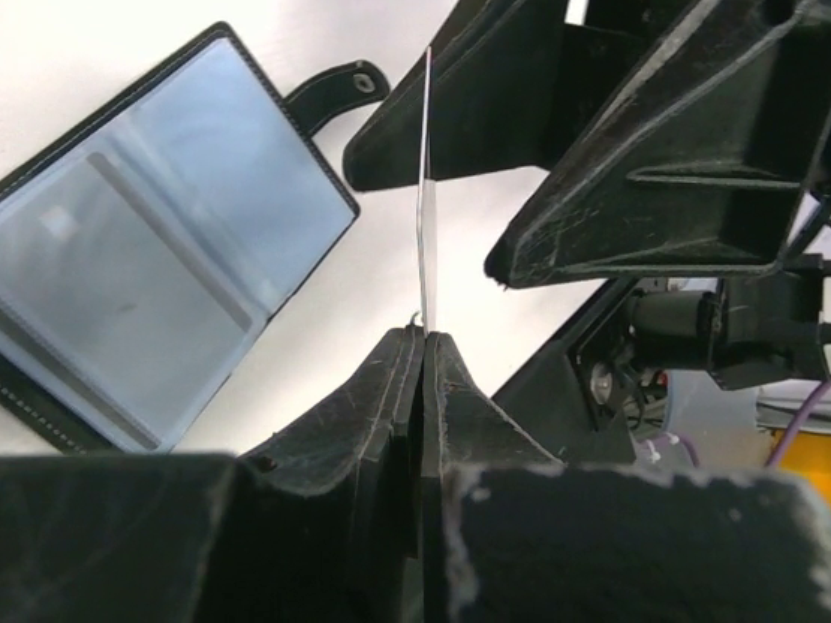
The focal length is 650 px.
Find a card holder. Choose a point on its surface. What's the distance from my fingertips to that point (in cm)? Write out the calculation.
Where the fingertips would meet: pixel (425, 343), depth ≈ 14.9 cm
Card holder: pixel (95, 289), depth ≈ 21.4 cm
Forward = object depth - fingertip depth = 21.4 - 14.9 = 6.5 cm
Right of the fingertips ≈ -11.1 cm
Down from the fingertips ≈ -1.0 cm
Distance = √(forward² + right² + down²) = √(6.5² + (-11.1)² + (-1.0)²) = 12.9 cm
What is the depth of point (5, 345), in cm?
19.4
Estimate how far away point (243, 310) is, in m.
0.259
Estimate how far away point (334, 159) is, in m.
0.307
